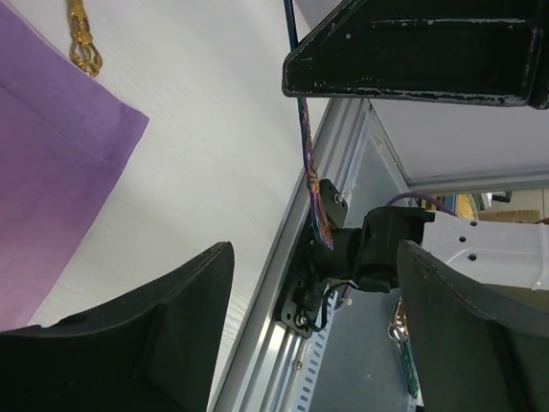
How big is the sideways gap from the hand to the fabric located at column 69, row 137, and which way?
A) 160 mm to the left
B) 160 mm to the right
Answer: A)
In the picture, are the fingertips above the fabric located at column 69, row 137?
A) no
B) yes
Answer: A)
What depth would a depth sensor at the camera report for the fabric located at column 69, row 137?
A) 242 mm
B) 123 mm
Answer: A)
